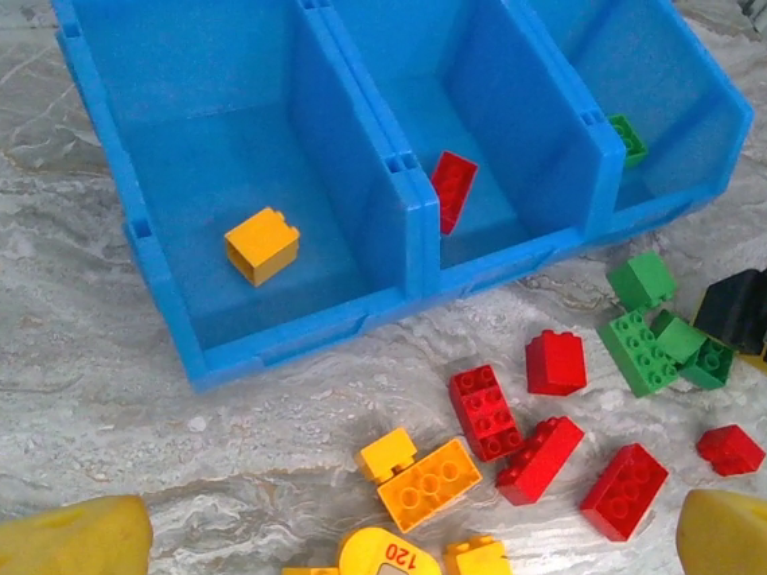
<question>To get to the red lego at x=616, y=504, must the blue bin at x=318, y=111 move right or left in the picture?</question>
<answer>Right.</answer>
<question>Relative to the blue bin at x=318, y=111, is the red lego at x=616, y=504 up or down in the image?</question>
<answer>Down.</answer>
